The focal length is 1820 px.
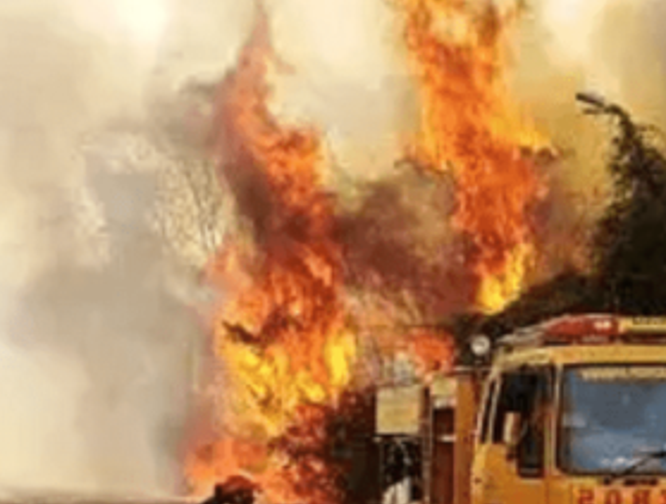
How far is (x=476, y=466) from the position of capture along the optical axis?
1713cm

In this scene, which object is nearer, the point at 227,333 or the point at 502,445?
the point at 502,445

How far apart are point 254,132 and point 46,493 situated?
518 inches

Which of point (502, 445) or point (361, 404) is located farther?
point (361, 404)

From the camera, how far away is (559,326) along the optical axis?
52.9ft

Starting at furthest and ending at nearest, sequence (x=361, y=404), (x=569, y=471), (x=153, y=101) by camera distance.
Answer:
(x=153, y=101) → (x=361, y=404) → (x=569, y=471)

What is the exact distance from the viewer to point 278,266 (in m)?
47.8

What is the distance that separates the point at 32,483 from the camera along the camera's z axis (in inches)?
2725

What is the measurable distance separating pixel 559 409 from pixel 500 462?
131cm

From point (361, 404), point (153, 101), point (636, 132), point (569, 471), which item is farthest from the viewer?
point (153, 101)

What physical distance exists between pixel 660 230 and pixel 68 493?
2855 centimetres

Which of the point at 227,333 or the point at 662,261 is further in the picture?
the point at 227,333

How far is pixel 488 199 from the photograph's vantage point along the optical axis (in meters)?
43.7

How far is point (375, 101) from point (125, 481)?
910 inches

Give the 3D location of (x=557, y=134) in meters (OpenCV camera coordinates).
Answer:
(5.85, -3.05, 47.23)

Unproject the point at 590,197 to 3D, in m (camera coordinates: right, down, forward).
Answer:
(6.57, -1.40, 46.22)

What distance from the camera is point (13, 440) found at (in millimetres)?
76459

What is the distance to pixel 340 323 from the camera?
153 ft

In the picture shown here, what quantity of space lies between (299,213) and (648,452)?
3418 cm

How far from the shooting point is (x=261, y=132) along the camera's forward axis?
51547 millimetres

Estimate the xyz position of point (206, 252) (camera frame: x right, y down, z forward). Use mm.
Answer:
(-4319, -4, 62429)

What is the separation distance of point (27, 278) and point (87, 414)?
5889 millimetres

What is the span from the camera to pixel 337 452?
145 feet
